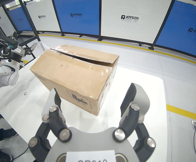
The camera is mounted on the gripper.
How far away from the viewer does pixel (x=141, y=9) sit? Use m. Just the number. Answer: 1.49
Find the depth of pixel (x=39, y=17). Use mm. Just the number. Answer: 2346
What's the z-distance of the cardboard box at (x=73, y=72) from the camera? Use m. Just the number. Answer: 0.25
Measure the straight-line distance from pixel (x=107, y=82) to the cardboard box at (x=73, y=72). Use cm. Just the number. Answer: 12
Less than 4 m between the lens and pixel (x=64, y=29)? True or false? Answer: True
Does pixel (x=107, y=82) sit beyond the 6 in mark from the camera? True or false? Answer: True
